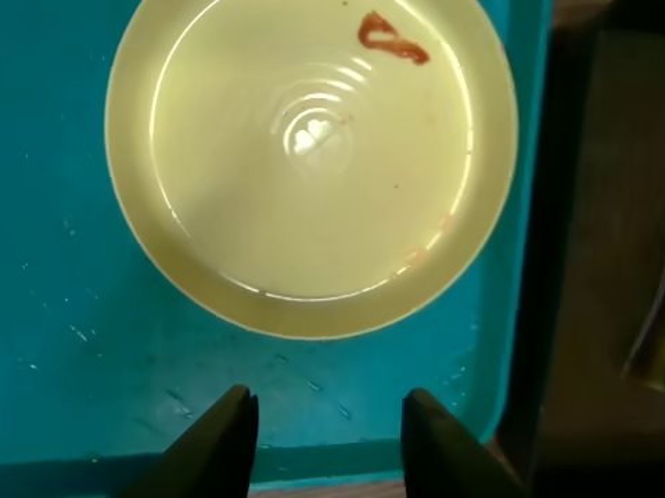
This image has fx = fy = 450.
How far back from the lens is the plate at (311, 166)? 0.216 metres
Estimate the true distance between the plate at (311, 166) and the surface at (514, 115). 0.099 metres
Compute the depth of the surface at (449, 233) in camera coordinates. 0.232 metres
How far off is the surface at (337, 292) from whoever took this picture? 0.232 metres
